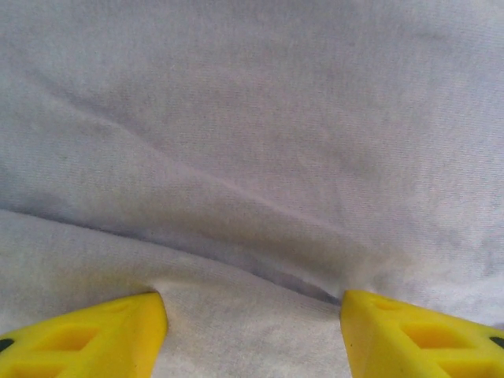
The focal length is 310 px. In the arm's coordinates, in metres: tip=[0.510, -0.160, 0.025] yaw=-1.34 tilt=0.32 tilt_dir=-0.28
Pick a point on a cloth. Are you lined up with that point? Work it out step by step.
Cloth: at (228, 157)
Going straight down, the gripper lands at: (250, 307)
Offset right in the image ≈ -0.005 m
Offset up in the image ≈ 0.045 m
Image right, in the arm's axes = (cos(yaw), sin(yaw)) = (cos(-1.34), sin(-1.34)) = (0.229, -0.973)
Image up, in the arm's axes = (-sin(yaw), cos(yaw)) = (0.973, 0.229)
Move = offset right * image right + offset up * image up = -0.005 * (0.229, -0.973) + 0.045 * (0.973, 0.229) = (0.043, 0.015) m
Target = tip + move = (0.510, -0.160) + (0.043, 0.015) = (0.553, -0.145) m
Length of the move = sqrt(0.043^2 + 0.015^2) = 0.046 m
Lined up (within 0.02 m)? 0.046 >= 0.02, so no
